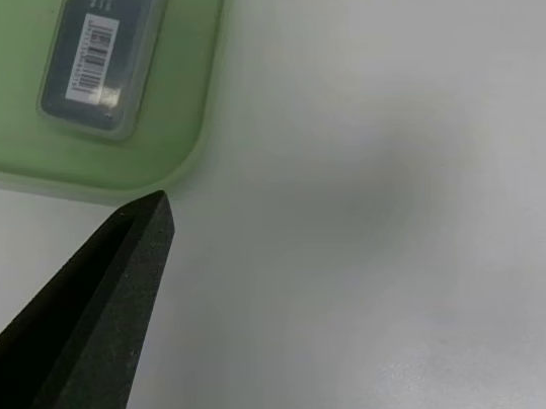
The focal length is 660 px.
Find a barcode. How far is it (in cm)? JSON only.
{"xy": [100, 26], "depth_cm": 25.2}
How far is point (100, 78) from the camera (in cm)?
25.1
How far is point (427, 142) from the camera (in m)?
0.271
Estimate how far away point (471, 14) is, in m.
0.275
